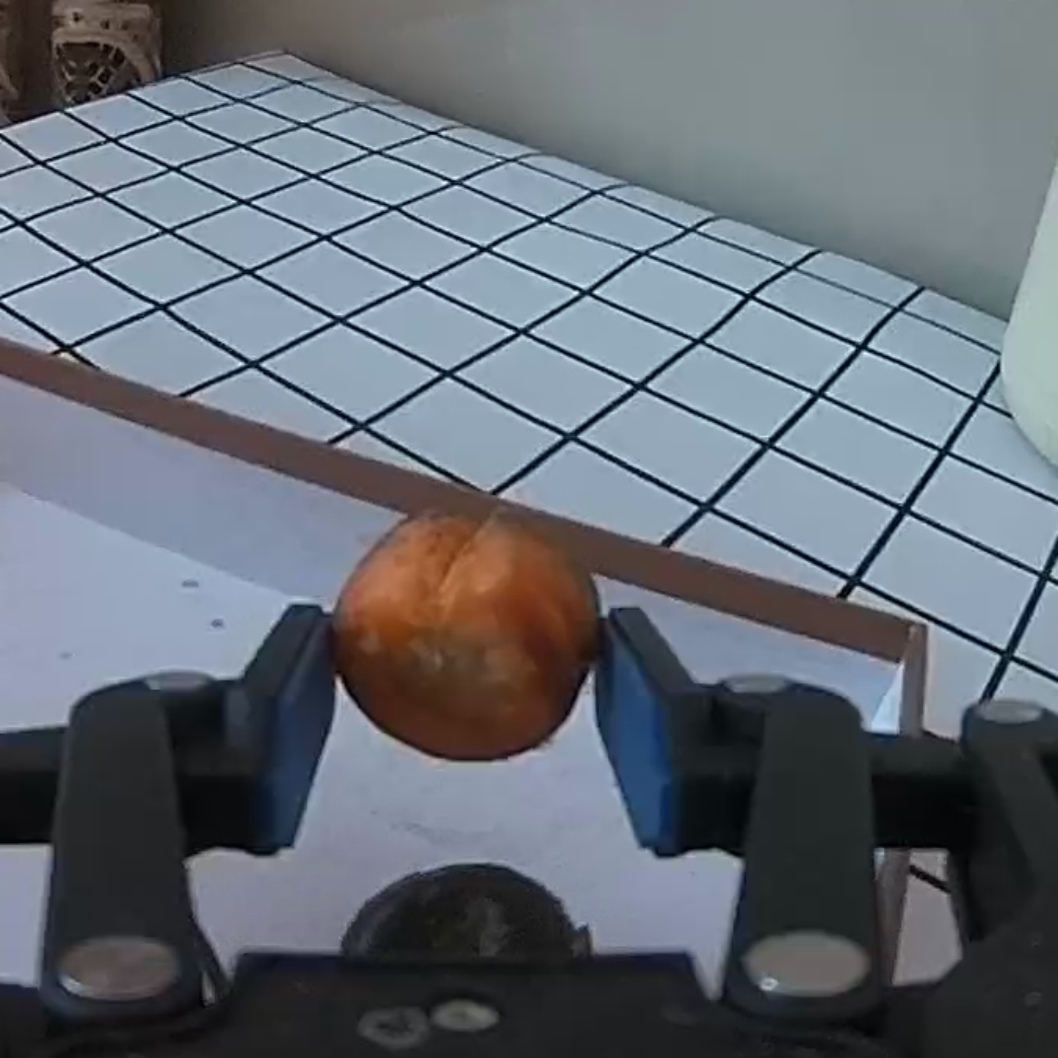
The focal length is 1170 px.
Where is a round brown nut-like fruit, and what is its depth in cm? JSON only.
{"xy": [466, 637], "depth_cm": 13.3}
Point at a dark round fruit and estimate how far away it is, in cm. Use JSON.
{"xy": [466, 916], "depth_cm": 17.7}
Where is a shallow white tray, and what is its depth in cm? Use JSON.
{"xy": [121, 391], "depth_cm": 26.8}
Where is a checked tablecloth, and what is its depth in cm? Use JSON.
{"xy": [497, 297], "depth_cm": 42.1}
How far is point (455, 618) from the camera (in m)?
0.14
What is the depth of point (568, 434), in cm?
35.0
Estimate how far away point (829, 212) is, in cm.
48.8
